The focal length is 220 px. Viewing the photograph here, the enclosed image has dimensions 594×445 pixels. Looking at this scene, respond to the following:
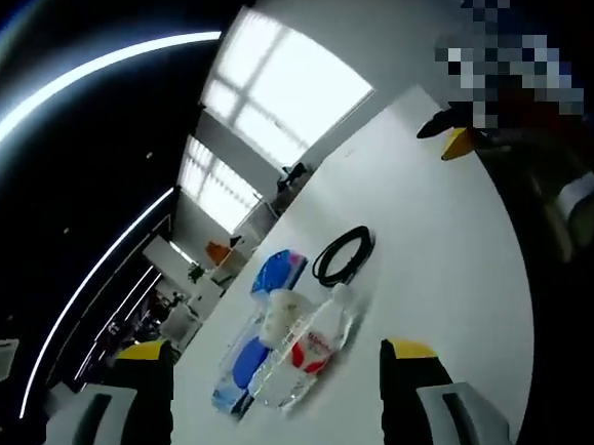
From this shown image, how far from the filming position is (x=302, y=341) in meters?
0.21

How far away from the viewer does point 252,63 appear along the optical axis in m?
2.18

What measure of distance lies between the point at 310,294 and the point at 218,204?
190.74 inches

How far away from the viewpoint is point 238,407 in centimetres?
24.1

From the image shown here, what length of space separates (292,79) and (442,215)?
2.56 metres

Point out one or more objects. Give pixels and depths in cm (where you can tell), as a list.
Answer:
- clear bag (242, 369)
- table (449, 278): 18.1 cm
- blue pack (277, 271): 49.8 cm
- cable (343, 255)
- bottle (306, 352): 20.8 cm

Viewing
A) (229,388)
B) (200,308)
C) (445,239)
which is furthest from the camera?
(200,308)

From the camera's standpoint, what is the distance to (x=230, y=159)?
3.65 metres

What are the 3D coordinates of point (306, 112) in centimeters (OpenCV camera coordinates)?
(13.1, -135.6, 243.1)

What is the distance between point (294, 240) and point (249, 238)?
3271 mm

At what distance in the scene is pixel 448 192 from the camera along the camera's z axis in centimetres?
27.2

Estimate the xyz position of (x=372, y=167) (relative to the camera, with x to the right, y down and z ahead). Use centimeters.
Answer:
(24.9, -18.2, 66.9)

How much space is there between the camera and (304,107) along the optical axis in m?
2.39

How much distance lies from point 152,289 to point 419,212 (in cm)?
599.1

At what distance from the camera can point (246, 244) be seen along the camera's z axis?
3816 millimetres

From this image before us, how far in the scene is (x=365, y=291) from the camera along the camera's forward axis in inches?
11.10

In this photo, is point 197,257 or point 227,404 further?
point 197,257

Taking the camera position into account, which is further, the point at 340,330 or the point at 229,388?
the point at 229,388
